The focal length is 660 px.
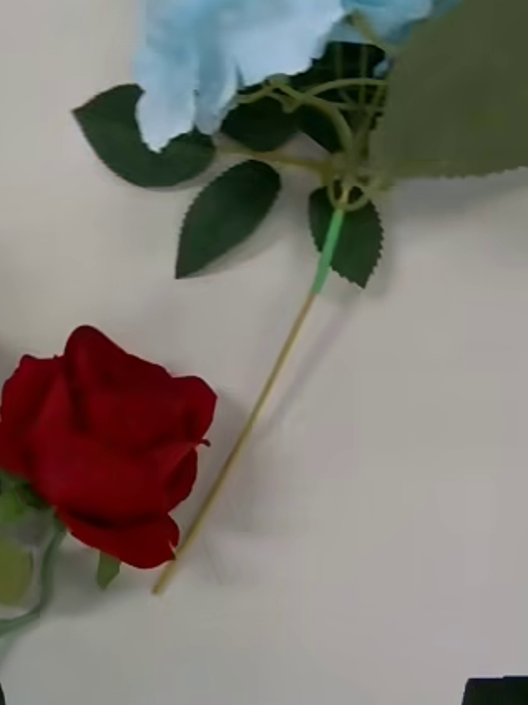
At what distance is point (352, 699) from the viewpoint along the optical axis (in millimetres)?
251

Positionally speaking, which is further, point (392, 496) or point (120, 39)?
point (120, 39)

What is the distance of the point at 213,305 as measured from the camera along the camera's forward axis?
28.0cm

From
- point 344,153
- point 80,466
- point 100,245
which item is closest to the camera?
point 80,466

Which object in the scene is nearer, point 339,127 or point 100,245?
point 339,127

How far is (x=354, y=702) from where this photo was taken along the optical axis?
25.0 centimetres

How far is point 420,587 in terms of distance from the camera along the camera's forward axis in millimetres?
250

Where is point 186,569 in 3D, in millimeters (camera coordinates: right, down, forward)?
(-33, 91, 270)

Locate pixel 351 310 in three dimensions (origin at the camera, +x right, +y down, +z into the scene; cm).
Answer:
(3.5, -1.7, 26.7)

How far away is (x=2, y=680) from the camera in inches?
11.15

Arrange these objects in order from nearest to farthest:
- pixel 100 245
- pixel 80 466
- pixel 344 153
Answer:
pixel 80 466 → pixel 344 153 → pixel 100 245

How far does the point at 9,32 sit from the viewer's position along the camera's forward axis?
317mm

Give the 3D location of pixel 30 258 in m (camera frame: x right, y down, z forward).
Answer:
(-0.110, -0.044, 0.301)

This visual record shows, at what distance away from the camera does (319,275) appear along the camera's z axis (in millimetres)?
254

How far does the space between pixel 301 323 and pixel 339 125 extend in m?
0.074

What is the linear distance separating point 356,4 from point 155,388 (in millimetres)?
144

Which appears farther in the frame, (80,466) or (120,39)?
(120,39)

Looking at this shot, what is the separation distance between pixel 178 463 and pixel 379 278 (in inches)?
4.25

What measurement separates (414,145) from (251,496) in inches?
5.82

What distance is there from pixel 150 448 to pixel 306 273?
0.323ft

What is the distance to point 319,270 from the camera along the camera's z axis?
0.253 metres

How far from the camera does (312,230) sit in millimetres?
260

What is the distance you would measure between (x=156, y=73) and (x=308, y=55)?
6.4 centimetres
